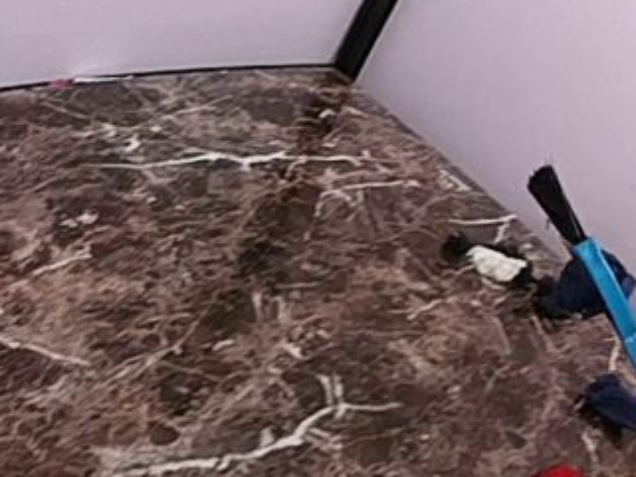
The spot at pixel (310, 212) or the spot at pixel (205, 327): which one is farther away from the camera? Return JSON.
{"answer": "spot at pixel (310, 212)"}
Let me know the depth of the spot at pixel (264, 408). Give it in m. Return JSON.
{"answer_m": 0.379}
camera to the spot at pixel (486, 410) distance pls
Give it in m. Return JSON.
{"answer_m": 0.457}
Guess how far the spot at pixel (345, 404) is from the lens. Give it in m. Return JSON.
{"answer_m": 0.408}
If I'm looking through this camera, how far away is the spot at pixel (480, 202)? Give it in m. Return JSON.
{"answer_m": 0.715}
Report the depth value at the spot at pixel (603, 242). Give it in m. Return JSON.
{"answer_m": 0.743}
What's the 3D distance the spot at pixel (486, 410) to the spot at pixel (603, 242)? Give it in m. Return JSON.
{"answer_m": 0.375}
